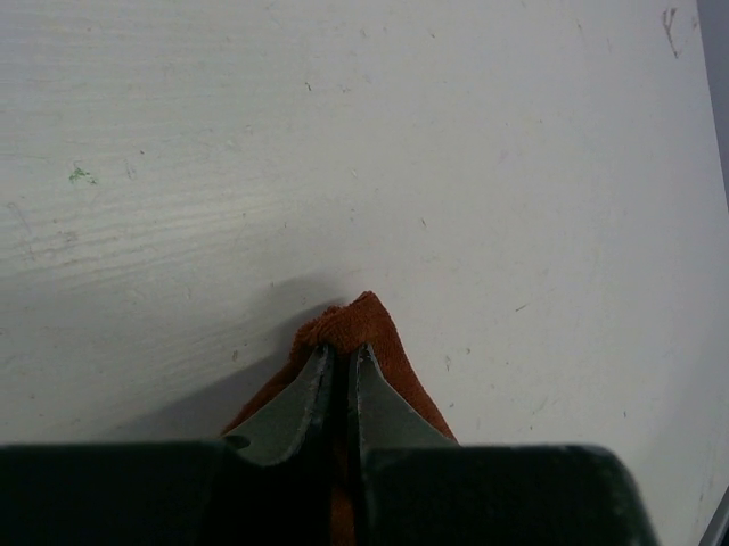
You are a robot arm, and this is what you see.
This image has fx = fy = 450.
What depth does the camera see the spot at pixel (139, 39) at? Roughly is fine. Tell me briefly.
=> 134 millimetres, roughly.
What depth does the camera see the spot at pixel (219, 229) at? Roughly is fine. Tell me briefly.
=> 147 millimetres, roughly.
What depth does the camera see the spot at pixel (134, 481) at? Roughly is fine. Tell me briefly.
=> 31 millimetres, roughly.
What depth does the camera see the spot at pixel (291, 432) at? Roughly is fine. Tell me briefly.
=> 78 millimetres, roughly.
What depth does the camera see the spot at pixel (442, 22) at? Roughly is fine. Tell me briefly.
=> 218 millimetres, roughly.
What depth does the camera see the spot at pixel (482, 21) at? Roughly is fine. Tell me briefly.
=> 237 millimetres, roughly.
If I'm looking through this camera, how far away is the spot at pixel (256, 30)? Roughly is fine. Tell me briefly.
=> Roughly 158 millimetres.
